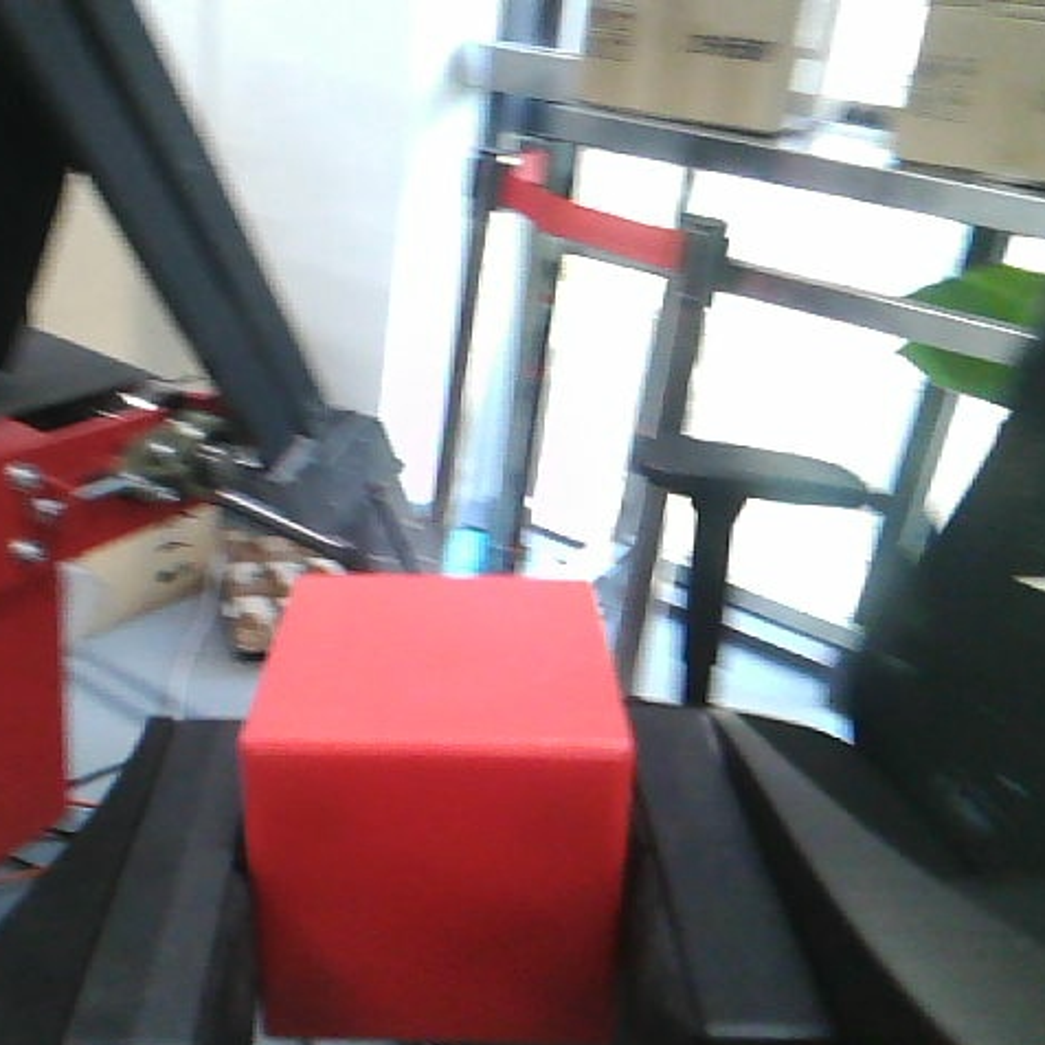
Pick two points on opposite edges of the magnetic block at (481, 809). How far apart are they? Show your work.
Actual span ~ 3.0 cm
Opposite edges: (246, 802), (628, 814)
Apparent span = sqrt((628 - 246)**2 + (814 - 802)**2) = 382 px
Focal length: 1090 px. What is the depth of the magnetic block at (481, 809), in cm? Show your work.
Distance from the camera = focal length * actual span / apparent span = 1090 * 3.0 / 382 = 8.6 cm
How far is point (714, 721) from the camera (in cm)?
10.0
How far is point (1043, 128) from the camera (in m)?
1.126
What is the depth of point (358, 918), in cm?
9.0
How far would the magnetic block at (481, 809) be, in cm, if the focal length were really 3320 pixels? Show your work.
Distance from the camera = focal length * actual span / apparent span = 3320 * 3.0 / 382 = 26.1 cm
